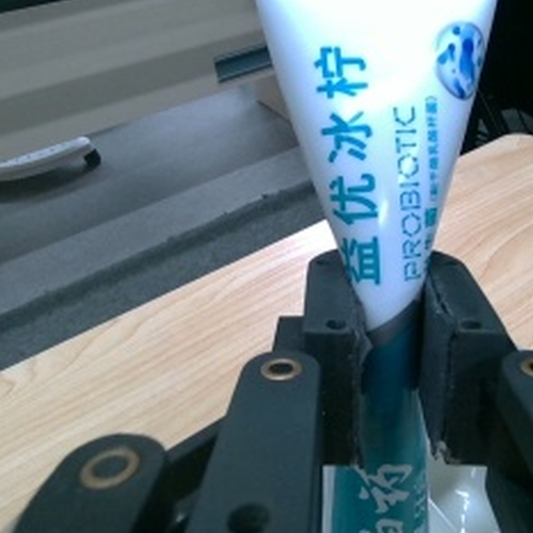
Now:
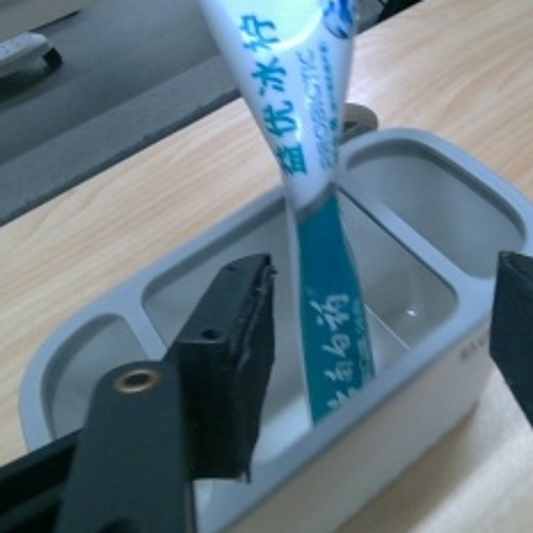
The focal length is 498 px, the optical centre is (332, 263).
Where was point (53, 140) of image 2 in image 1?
[81, 234]
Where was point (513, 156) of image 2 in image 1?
out of view
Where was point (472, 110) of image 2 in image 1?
[510, 270]
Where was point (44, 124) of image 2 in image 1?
[74, 218]
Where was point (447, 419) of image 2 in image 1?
out of view
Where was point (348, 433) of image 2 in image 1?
out of view
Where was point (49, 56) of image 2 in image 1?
[89, 156]
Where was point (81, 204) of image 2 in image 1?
[125, 335]
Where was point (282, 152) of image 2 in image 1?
moved
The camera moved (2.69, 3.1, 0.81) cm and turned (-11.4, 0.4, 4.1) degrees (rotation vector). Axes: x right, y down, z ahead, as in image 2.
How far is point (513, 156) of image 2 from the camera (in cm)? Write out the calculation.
Same point in image 1: out of view, so can't triangulate
Estimated depth ≈ 32.0 cm
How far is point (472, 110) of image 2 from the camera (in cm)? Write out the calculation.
Same point in image 1: (510, 270)
Lens distortion: small
With the camera's turn undone = (510, 270) rotated by (11.4, -0.4, -4.1) degrees = (506, 157)
Disparity in y = 157 − 110 = 47 px
Pixels from centre = 157 − 263 = -106 px
Depth = (focal length × move down − pixels from centre × move ahead) / disparity = (498 × 3.1 − (-106) × 0.81) / 47 = (1543.8 − (-85.86)) / 47 = 1629.66 / 47 = 34.7 cm
